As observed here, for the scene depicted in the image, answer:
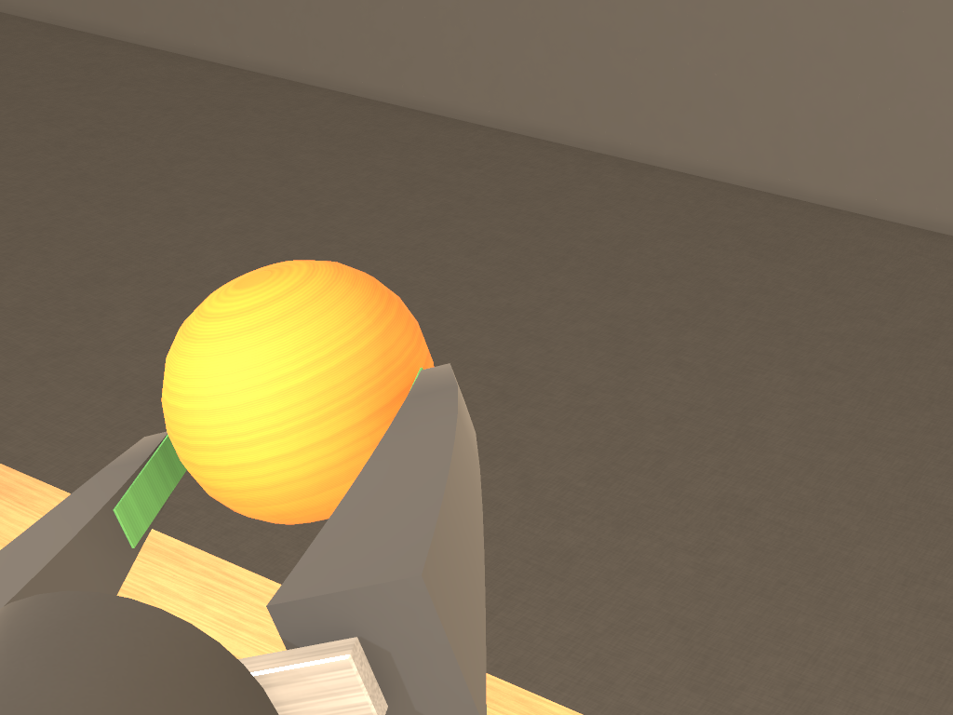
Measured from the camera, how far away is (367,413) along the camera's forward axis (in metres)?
0.363

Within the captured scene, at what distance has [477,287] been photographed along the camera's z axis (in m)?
3.294

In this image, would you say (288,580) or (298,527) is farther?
(298,527)

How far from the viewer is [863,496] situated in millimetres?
2544

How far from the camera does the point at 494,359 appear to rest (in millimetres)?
2977

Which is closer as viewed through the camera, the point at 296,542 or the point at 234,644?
the point at 234,644

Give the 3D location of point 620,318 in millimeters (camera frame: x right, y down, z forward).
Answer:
(300, -81, 3163)

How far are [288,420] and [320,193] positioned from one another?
3.486 metres

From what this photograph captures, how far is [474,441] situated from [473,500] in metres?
0.031

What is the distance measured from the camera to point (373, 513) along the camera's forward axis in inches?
11.71

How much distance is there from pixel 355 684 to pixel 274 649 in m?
0.363

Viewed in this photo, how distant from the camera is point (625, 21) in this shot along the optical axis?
393.9 cm

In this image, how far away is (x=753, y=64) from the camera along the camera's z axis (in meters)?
3.773

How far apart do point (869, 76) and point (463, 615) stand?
3531 mm

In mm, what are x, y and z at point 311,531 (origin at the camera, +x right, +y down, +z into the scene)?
(-263, 276, 2413)

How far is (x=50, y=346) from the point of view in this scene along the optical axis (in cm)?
298.7

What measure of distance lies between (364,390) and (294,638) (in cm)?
10.1

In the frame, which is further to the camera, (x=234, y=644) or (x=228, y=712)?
(x=234, y=644)

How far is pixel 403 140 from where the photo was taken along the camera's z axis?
4.192m

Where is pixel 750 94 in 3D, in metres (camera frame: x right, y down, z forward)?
(0.688, -0.660, 3.807)

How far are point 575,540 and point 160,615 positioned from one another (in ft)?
7.113

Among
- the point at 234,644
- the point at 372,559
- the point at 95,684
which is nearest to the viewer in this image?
the point at 95,684

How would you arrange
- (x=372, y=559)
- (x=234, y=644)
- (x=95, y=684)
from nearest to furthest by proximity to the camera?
(x=95, y=684) < (x=372, y=559) < (x=234, y=644)
